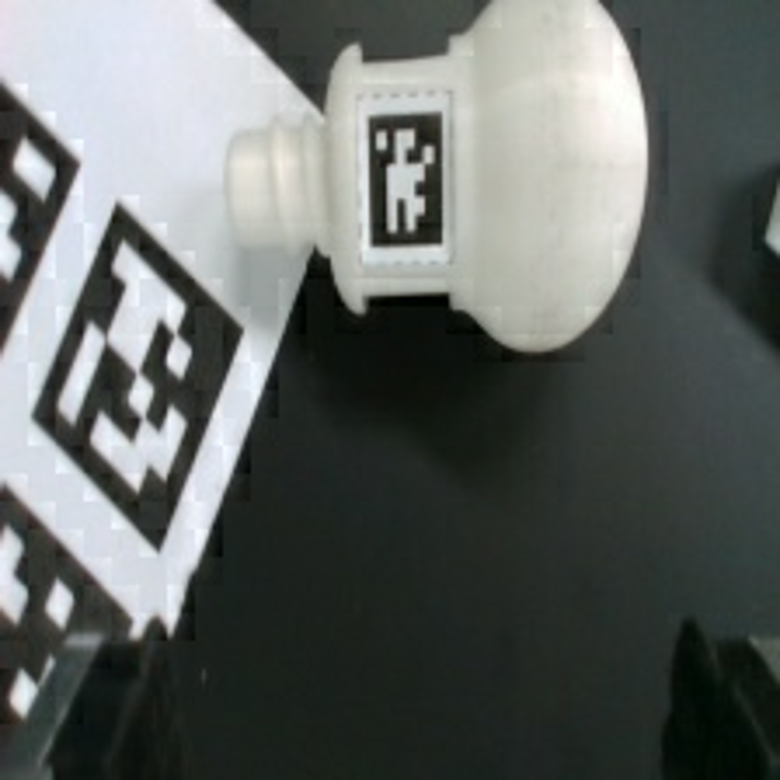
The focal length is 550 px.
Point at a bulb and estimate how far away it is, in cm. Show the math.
Pixel: (503, 175)
Opposite edges: (228, 175), (645, 175)
Size in pixels = 645 - 228 = 417 px
Real size ~ 11.6 cm
Distance = focal length * real size / size in pixels = 550 * 11.6 / 417 = 15.3 cm
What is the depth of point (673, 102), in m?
0.205
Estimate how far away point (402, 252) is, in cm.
15.2
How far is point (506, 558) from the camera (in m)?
0.186
